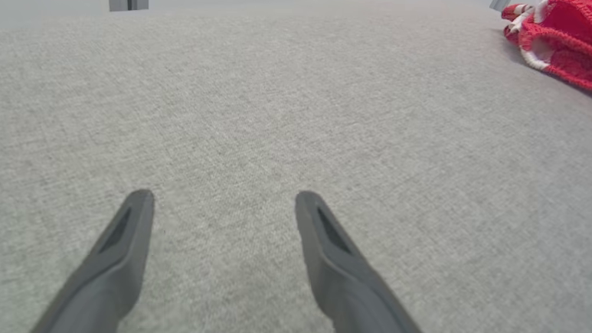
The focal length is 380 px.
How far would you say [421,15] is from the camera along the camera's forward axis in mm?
378

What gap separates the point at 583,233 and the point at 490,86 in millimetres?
127

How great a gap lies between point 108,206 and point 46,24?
167mm

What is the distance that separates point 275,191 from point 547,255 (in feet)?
0.36

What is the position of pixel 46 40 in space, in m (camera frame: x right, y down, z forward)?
(-0.144, -0.074, 0.199)

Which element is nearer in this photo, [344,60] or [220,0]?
[344,60]

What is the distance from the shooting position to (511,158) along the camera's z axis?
0.21m

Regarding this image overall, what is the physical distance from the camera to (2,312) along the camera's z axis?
87 mm

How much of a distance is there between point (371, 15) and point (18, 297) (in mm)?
329

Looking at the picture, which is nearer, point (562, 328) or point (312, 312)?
point (312, 312)

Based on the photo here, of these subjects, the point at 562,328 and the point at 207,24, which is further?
the point at 207,24

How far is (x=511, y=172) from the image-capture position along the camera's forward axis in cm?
19.8

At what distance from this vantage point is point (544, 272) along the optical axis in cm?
15.4

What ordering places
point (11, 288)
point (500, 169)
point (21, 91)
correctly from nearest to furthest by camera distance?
point (11, 288), point (21, 91), point (500, 169)

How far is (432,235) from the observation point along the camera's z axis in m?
0.15

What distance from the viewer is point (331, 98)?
8.35 inches

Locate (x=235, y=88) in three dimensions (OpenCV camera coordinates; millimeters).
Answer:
(-32, -41, 197)

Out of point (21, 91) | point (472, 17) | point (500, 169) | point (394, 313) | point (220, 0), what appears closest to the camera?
point (394, 313)

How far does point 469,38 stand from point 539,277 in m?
0.26

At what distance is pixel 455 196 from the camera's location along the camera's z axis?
17.2 cm

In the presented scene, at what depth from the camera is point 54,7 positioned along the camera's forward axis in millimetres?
486

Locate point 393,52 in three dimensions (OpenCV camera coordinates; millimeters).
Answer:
(68, -81, 284)

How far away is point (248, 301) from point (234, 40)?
0.18 metres
